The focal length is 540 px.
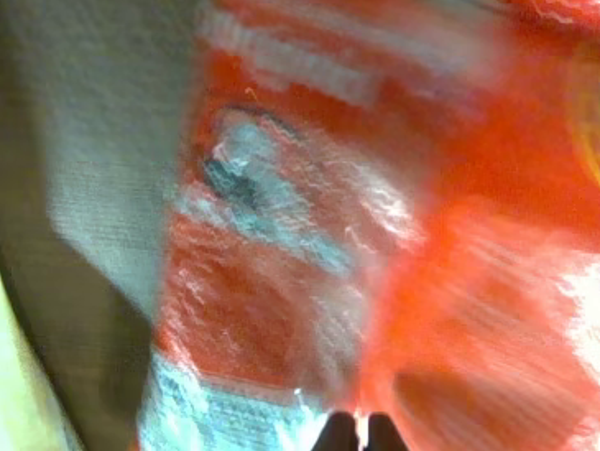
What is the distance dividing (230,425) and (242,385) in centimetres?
1.3

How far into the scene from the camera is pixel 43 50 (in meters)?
0.115

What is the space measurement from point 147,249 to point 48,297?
3.5 cm

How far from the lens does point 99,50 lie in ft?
0.367

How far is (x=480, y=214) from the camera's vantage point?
0.107 metres

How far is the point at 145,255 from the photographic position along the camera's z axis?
0.131 meters

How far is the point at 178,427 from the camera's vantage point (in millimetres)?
142

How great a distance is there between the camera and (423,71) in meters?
0.098

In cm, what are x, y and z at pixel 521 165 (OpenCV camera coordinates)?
(4.3, -1.2, 10.0)

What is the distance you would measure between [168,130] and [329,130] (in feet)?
0.113

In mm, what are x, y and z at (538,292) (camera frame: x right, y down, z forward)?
(51, 14, 108)

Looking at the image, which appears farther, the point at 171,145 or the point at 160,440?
the point at 160,440

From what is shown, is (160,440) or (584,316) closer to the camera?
(584,316)

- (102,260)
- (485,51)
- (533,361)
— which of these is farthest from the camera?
(102,260)

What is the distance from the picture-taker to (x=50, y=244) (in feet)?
0.448

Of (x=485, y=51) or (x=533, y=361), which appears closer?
(x=485, y=51)

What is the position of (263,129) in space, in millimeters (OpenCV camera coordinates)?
(-7, -19, 109)

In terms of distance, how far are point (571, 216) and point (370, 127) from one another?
0.044 m

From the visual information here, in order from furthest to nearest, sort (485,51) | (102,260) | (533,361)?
1. (102,260)
2. (533,361)
3. (485,51)

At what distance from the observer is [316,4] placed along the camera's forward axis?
0.096m

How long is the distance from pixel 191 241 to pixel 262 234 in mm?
18

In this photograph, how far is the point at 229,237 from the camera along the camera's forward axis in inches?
4.78
